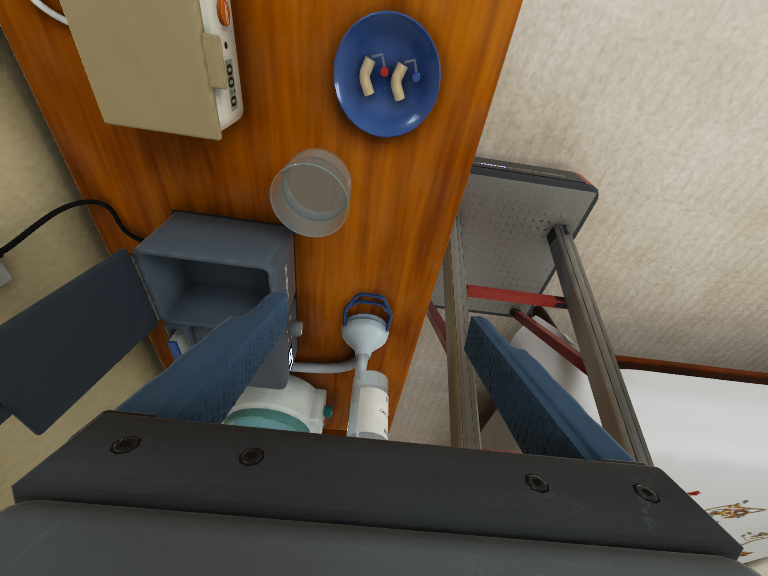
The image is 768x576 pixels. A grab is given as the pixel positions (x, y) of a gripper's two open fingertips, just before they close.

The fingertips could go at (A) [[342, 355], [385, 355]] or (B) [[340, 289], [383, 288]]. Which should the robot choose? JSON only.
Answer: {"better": "A", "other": "slips"}

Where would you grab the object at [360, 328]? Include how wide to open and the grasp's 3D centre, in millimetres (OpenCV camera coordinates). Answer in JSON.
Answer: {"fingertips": [[347, 347], [378, 351]], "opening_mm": 47, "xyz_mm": [-31, 93, 498]}

